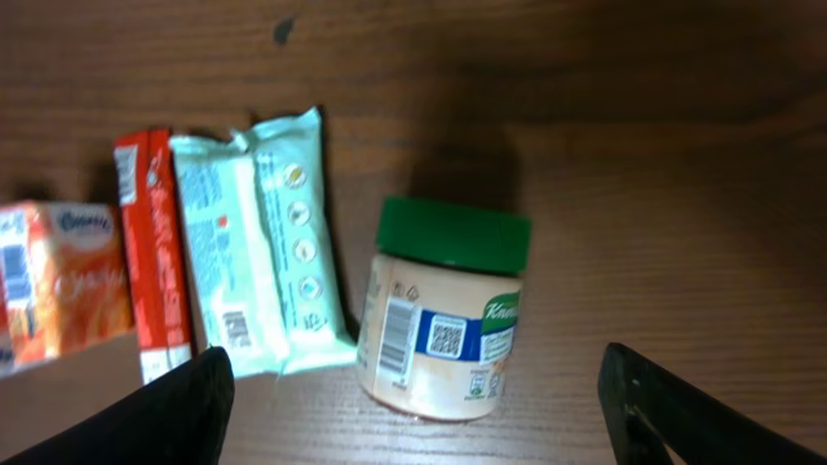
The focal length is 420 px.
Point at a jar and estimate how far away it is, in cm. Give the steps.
Location: (449, 260)
Opposite edges: (422, 416), (459, 205)
Size in the image = √((459 - 422)² + (416 - 205)²) = 214 px
Physical size ≈ 8.0 cm
Distance = focal length · physical size / size in the image = 420 · 8.0 / 214 = 15.7 cm
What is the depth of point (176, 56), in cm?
23.8
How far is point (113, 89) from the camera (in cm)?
24.3
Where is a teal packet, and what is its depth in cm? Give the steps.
Location: (251, 187)
Opposite edges: (245, 132), (285, 374)
Size in the image = √((285 - 245)² + (374 - 132)²) = 245 px
Physical size ≈ 12.9 cm
Distance = focal length · physical size / size in the image = 420 · 12.9 / 245 = 22.1 cm
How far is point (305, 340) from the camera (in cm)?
21.1
